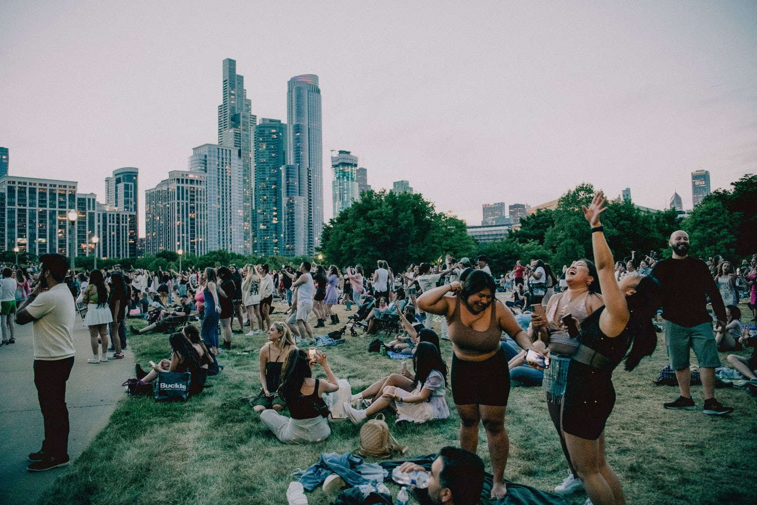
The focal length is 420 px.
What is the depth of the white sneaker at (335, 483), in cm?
378.9
